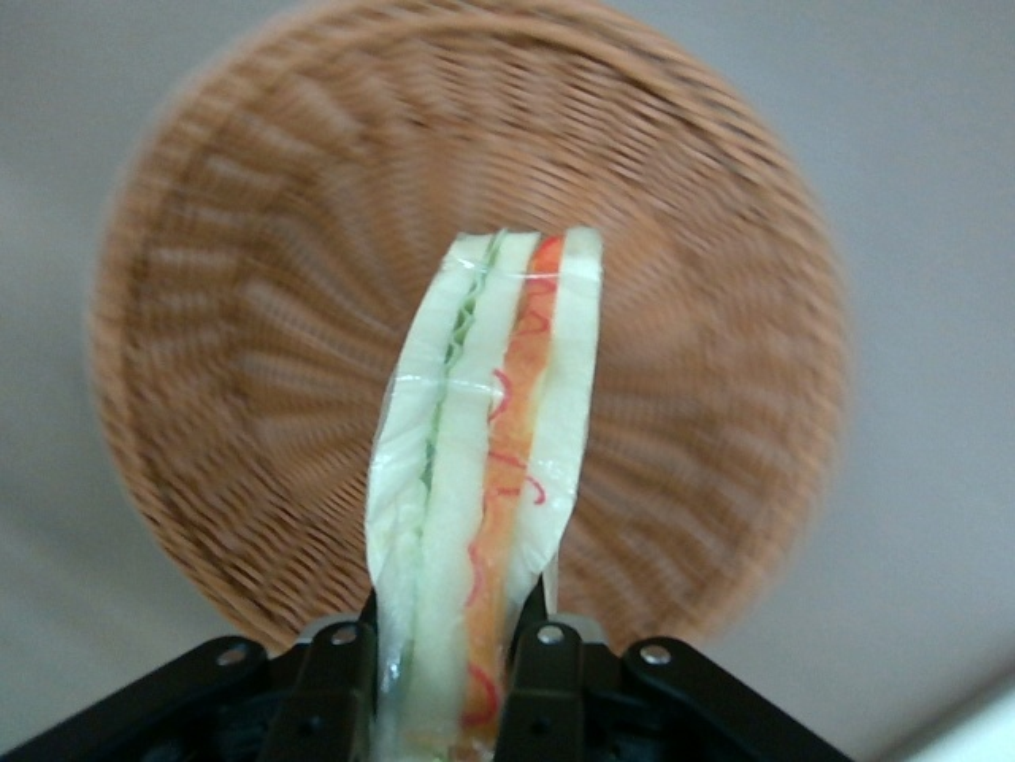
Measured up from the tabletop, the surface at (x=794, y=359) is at 4.2 cm.
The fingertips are 13.9 cm off the tabletop.
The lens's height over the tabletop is 28.0 cm.
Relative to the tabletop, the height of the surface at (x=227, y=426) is 2.0 cm.
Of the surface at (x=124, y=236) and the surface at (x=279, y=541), the surface at (x=124, y=236) is higher.
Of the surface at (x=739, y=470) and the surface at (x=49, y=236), the surface at (x=739, y=470) is higher.
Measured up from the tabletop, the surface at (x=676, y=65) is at 4.0 cm.
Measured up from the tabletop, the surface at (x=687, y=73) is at 4.1 cm.
